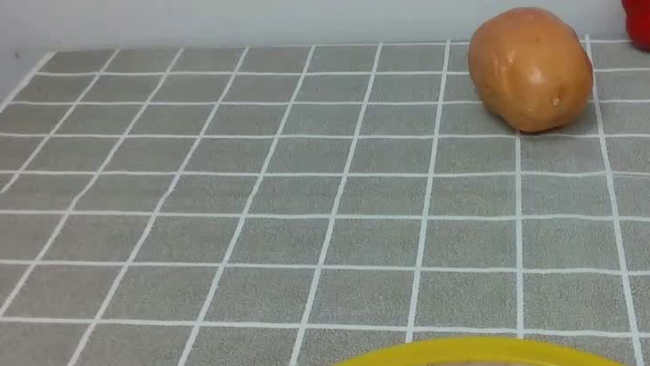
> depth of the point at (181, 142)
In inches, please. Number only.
17.4
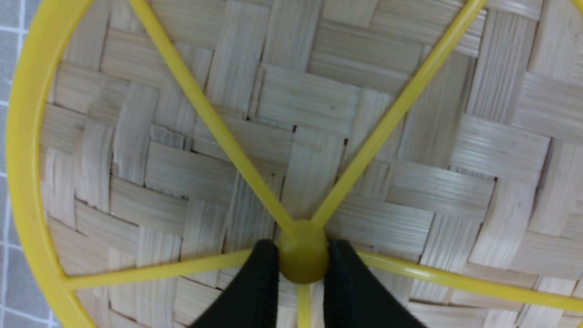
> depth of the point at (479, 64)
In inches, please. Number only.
4.4
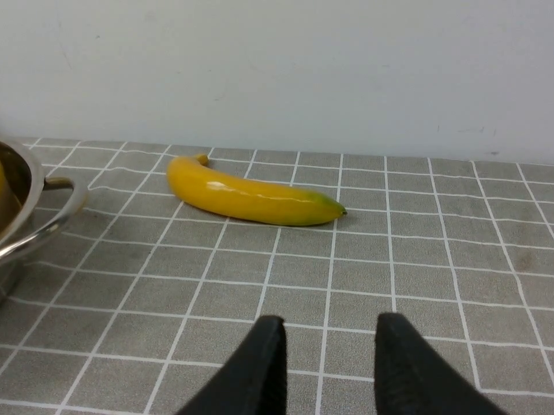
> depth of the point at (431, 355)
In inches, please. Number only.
3.6
